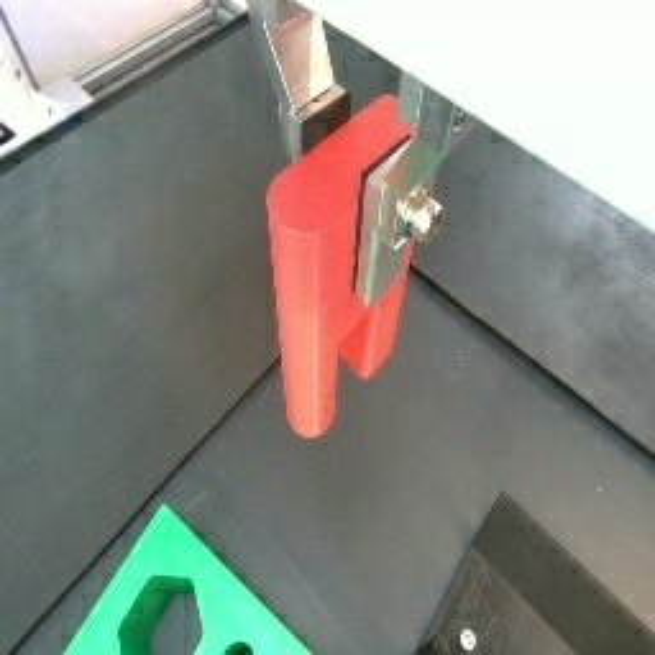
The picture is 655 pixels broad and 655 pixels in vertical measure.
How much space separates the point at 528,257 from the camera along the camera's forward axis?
0.375 m

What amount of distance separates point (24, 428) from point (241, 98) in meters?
0.263

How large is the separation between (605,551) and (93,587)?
39.4 cm

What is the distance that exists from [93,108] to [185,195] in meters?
0.083

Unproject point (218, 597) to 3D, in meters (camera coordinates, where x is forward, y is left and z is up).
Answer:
(0.254, 0.065, -0.128)

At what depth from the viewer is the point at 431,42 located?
7.4 cm

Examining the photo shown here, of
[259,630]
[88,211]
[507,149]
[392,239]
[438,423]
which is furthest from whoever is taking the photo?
[507,149]

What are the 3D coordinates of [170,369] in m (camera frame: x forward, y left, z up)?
(0.334, 0.125, -0.025)

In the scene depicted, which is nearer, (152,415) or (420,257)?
(152,415)

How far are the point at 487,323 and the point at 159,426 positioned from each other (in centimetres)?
31.1

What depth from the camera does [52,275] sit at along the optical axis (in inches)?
11.36

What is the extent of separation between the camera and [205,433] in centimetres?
35.1

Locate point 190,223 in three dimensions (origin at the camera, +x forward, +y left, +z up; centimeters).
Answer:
(34.0, 11.0, 6.8)

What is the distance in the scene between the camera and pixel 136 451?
322 millimetres

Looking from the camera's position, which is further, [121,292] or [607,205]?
[607,205]

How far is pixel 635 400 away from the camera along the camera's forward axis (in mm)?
333

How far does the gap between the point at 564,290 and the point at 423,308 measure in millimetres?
128

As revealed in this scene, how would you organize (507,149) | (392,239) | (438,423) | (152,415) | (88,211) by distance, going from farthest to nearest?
(507,149) > (438,423) > (152,415) > (88,211) > (392,239)

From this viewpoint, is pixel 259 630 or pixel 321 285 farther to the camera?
pixel 259 630

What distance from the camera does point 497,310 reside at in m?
0.389

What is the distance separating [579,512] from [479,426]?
0.089 meters

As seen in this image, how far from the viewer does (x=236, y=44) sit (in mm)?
354

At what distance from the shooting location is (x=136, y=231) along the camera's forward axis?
12.51 inches
